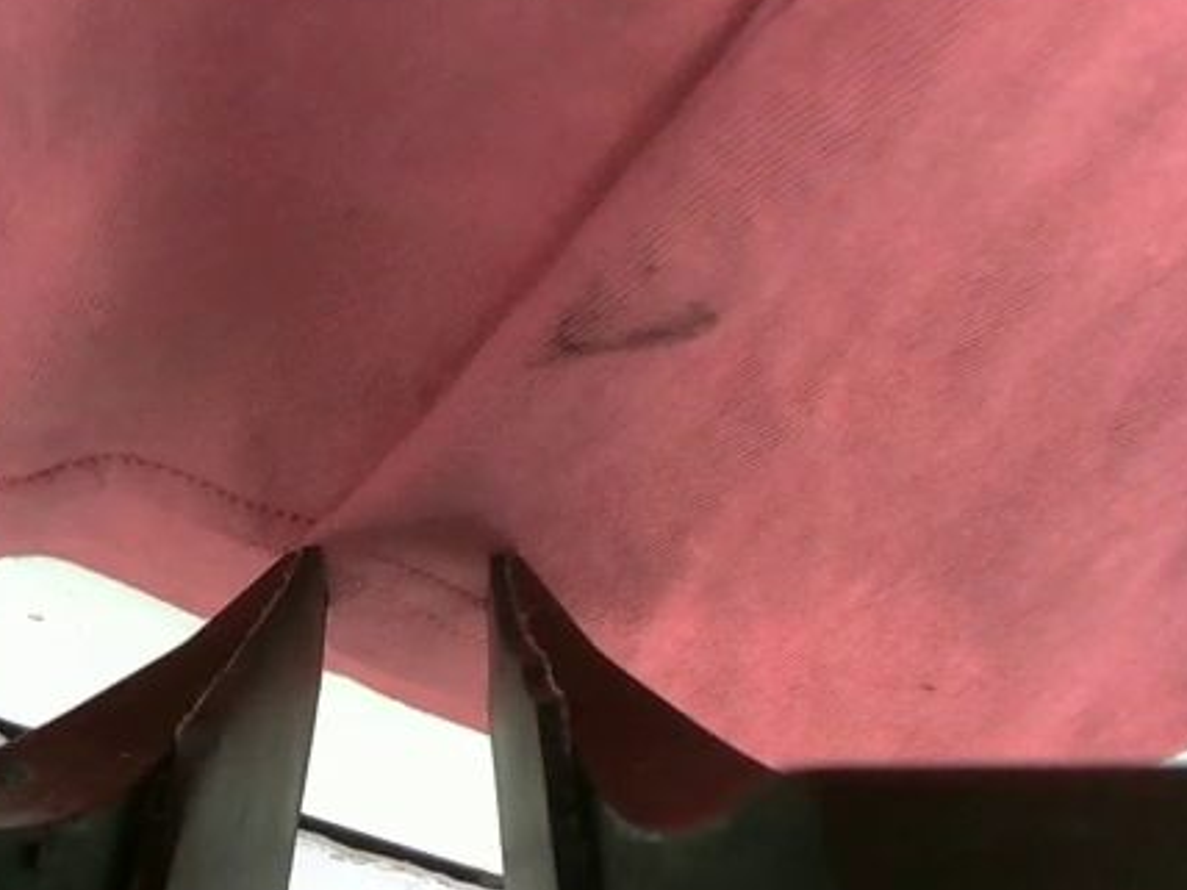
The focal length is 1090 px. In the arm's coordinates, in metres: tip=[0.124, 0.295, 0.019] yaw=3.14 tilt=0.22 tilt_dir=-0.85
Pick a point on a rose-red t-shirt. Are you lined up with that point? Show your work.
Rose-red t-shirt: at (397, 145)
Where the gripper would land: (408, 565)
Gap right in the picture ≈ 0.000 m
Gap up in the picture ≈ 0.063 m
Picture right, in the arm's axes = (cos(yaw), sin(yaw)) = (cos(3.14), sin(3.14)) = (-1.000, 0.002)
Picture up, in the arm's axes = (-sin(yaw), cos(yaw)) = (-0.002, -1.000)
Move = gap right · picture right + gap up · picture up = 0.000 · (-1.000, 0.002) + 0.063 · (-0.002, -1.000) = (0.000, -0.063) m
Target = tip + move = (0.124, 0.295) + (0.000, -0.063) = (0.124, 0.232) m
Length of the move = √(0.000² + (-0.063)²) = 0.063 m
Lined up (within 0.02 m)? 0.063 ≥ 0.02, so no
